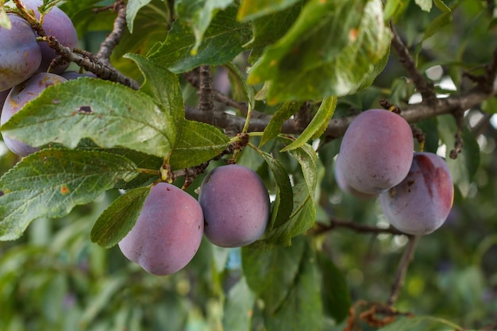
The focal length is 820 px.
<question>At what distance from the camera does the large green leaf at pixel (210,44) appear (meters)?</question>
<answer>0.465 meters from the camera.</answer>
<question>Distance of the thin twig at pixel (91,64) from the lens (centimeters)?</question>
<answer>Close to 47.2 centimeters.</answer>
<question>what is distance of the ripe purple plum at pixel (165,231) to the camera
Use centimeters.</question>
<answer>Somewhere near 43.7 centimeters.</answer>
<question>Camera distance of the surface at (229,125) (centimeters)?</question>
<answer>Looks like 53.6 centimeters.</answer>
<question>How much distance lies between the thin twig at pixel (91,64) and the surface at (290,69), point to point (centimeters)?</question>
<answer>15.2 centimeters</answer>
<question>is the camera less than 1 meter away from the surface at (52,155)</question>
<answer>Yes.</answer>
